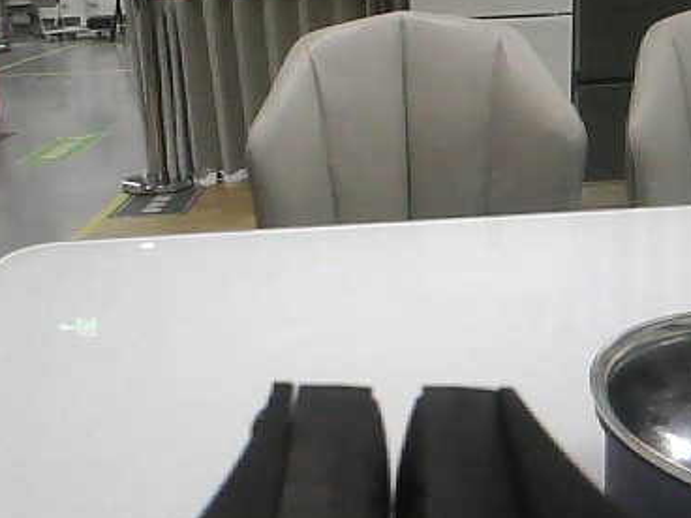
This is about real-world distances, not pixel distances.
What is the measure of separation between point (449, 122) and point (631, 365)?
938 mm

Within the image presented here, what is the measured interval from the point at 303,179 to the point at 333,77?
0.512 ft

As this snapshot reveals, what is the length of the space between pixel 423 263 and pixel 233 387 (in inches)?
9.78

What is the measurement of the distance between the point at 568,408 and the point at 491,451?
45.6 cm

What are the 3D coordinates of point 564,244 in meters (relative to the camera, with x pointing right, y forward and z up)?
(0.194, 0.808, 0.012)

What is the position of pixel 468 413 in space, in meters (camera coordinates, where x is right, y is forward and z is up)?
(0.014, 0.106, -0.018)

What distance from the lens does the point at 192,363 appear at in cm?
63.0

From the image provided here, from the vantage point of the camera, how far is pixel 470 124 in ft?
4.256

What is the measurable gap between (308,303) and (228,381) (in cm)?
13.1

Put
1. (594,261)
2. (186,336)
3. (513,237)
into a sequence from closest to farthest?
(186,336) → (594,261) → (513,237)

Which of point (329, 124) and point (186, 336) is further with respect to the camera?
point (329, 124)

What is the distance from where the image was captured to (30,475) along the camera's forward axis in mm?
510

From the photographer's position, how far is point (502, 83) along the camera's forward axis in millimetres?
1273

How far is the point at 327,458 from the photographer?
0.098m

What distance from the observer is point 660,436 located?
13.65 inches

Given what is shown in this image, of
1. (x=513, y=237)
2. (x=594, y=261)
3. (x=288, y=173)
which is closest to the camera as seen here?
(x=594, y=261)

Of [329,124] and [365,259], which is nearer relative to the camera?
[365,259]

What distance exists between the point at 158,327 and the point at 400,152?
0.705 m

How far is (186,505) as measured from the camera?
0.473 meters

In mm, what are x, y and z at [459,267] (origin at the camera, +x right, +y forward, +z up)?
(96, 770, -7)

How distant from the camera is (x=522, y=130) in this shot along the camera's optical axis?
49.28 inches

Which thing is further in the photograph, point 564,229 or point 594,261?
point 564,229

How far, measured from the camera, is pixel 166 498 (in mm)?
480
